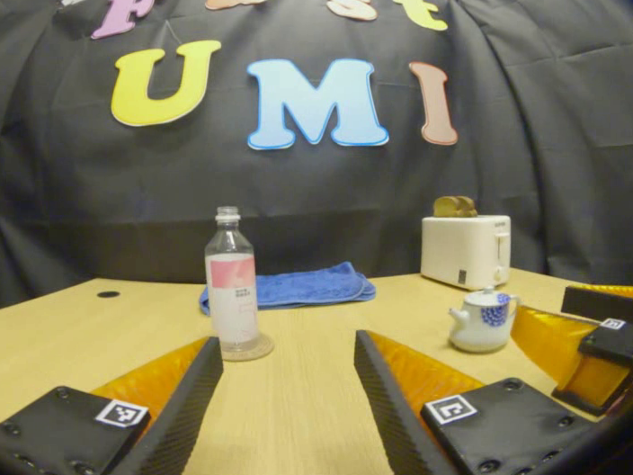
**What's the 3D distance the point at x=59, y=324 to the point at x=310, y=385? [inches] Roughly is fine.**
Just about 17in.

**What's the 3D distance the point at x=503, y=161 to the point at x=219, y=215? [inches] Roughly is fine.**
Just about 36in.

**What's the 3D distance the point at x=401, y=356 to the point at x=189, y=258? [inches] Roughly is fine.**
Just about 27in.

**Is the point at x=318, y=410 farther from the camera than the point at x=310, y=385, or is it the other way around?**
The point at x=310, y=385 is the farther one.

